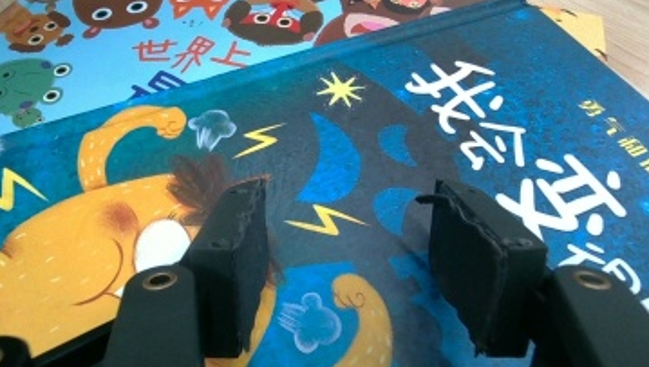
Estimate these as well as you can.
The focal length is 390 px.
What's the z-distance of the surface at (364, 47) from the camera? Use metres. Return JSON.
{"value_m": 0.156}
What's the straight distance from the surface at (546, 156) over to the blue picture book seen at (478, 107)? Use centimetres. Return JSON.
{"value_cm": 2.8}
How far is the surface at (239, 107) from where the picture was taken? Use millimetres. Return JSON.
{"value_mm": 139}
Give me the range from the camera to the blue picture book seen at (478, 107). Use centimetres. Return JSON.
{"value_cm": 13.9}
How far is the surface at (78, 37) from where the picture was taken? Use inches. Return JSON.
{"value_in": 6.7}
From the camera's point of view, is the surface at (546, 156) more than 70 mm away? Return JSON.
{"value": true}
